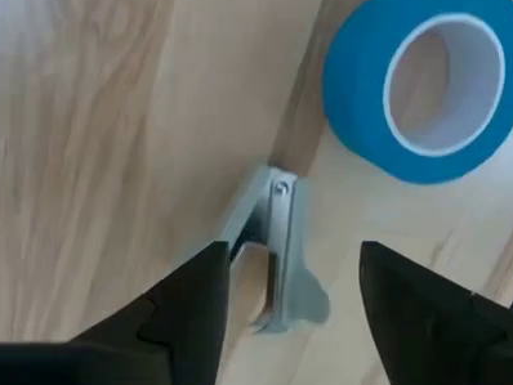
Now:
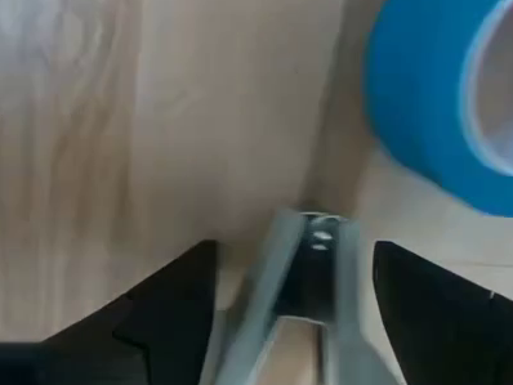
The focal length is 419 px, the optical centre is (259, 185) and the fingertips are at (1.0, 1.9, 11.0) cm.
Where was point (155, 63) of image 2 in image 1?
[176, 46]
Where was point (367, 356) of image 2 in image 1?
[308, 282]
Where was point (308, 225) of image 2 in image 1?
[273, 179]
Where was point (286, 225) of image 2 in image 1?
[256, 176]
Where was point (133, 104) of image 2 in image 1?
[155, 74]
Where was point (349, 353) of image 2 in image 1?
[295, 279]
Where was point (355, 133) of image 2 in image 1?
[313, 114]
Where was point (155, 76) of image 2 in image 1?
[175, 57]
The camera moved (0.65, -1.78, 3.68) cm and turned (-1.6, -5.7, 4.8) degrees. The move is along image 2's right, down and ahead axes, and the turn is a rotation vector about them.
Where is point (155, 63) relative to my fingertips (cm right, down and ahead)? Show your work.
Same point in image 1: (176, 46)
Lens distortion: small
With the camera's turn undone = (176, 46) rotated by (1.6, 5.7, -4.8) degrees = (206, 41)
Disparity in x = 206 - 155 = 51 px
Pixels from centre = 206 - 259 = -53 px
Depth = (focal length * move right - pixels from centre * move ahead) / disparity = (419 * 0.65 - (-53) * 3.68) / 51 = (272.35 - (-195.04)) / 51 = 467.39 / 51 = 9.2 cm
Right of the camera = (x - centre x) * depth / focal length = (155 - 259) * 9.2 / 419 = -2.3 cm
Down from the camera = (y - centre y) * depth / focal length = (63 - 185) * 9.2 / 419 = -2.7 cm
From the fingertips = (right, down, depth) - fingertips = (-2.3, -2.7, 9.2) - (1.0, 1.9, 11.0) = (-3.3, -4.6, -1.8) cm
Between the fingers? no
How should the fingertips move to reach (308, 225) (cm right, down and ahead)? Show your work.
Same point in image 1: (273, 179)
Lens distortion: small
With the camera's turn undone = (273, 179) rotated by (1.6, 5.7, -4.8) degrees = (314, 164)
Disparity in y = 164 - 225 = -61 px
Pixels from centre = 164 - 185 = -21 px
Depth = (focal length * move down - pixels from centre * move ahead) / disparity = (419 * (-1.78) - (-21) * 3.68) / (-61) = (-745.82 - (-77.28)) / (-61) = -668.54 / (-61) = 11.0 cm
Right of the camera = (x - centre x) * depth / focal length = (308 - 259) * 11.0 / 419 = 1.3 cm
Down from the camera = (y - centre y) * depth / focal length = (225 - 185) * 11.0 / 419 = 1.1 cm
From the fingertips = (right, down, depth) - fingertips = (1.3, 1.1, 11.0) - (1.0, 1.9, 11.0) = (0.3, -0.8, 0.0) cm
Between the fingers? yes
